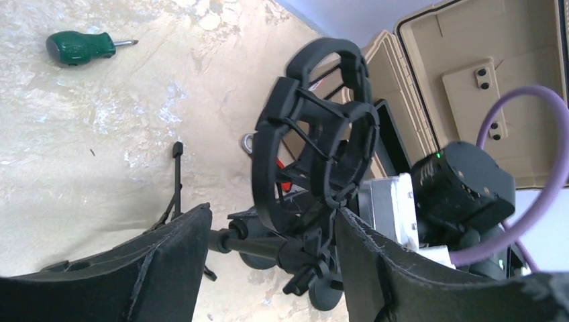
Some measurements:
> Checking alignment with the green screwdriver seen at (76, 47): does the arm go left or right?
left
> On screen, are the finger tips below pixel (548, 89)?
yes
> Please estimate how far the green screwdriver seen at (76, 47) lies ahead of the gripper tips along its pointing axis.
203 mm
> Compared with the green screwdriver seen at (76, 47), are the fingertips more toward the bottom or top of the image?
bottom
